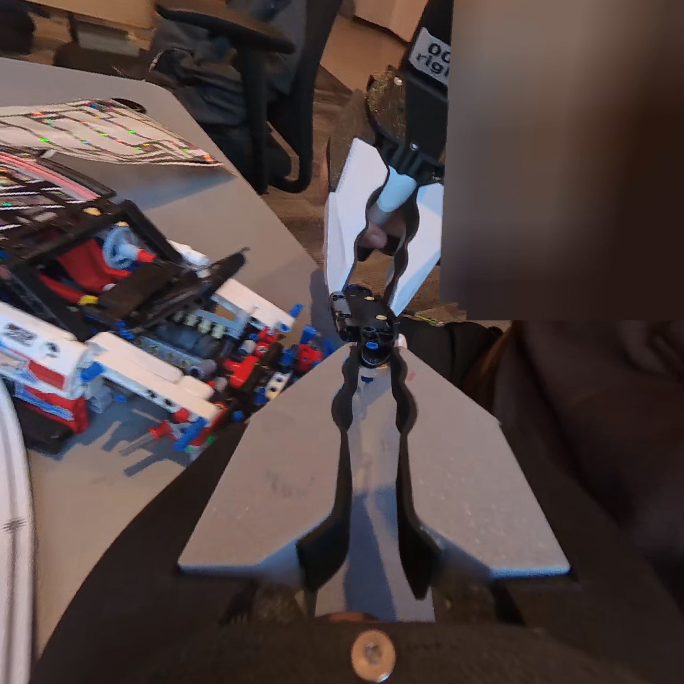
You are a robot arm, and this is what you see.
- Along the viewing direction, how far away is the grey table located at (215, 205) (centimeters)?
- I'd say 38 centimeters.
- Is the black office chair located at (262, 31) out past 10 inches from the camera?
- yes
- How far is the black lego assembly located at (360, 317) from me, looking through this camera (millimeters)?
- 167 millimeters or so.
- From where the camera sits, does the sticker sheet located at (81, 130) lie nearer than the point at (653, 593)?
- no
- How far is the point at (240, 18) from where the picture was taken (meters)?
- Maybe 0.80 meters.
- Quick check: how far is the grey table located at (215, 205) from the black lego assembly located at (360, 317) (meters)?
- It comes to 0.26 meters.
